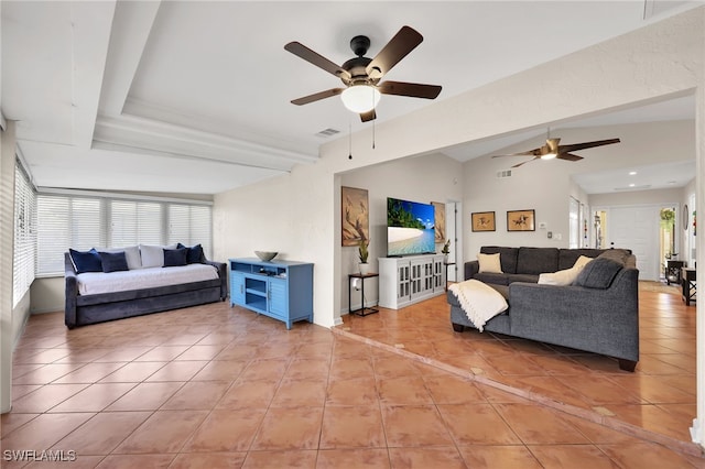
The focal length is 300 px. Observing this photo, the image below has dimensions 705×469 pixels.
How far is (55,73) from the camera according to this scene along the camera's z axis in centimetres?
177

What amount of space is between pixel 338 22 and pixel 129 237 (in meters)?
6.18

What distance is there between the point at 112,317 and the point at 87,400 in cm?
270

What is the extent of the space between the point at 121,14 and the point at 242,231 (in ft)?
15.6

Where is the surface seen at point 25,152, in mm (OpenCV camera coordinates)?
(-3619, -909, 3336)

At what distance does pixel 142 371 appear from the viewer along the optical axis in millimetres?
2816

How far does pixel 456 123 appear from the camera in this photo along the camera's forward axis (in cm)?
267

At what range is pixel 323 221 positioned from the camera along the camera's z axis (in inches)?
162

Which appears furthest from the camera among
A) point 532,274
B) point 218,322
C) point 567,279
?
point 532,274

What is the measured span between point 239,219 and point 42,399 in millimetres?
4089

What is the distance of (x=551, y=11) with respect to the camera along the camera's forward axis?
5.78 feet

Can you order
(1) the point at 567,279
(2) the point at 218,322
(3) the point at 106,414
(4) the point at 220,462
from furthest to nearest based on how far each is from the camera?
(2) the point at 218,322, (1) the point at 567,279, (3) the point at 106,414, (4) the point at 220,462

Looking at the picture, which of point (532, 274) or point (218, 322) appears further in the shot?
point (532, 274)

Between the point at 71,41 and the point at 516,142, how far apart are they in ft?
23.1

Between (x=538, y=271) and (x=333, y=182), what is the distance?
158 inches

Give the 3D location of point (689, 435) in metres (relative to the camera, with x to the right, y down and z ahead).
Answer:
(1.97, 1.18, 1.77)

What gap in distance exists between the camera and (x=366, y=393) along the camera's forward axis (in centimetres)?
238

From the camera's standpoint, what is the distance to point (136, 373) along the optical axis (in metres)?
2.77

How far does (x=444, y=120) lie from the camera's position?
276 centimetres

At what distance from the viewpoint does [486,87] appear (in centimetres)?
249

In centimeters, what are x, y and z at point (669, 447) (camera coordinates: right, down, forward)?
(184, 124, 175)

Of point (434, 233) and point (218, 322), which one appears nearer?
point (218, 322)

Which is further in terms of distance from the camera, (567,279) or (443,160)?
(443,160)
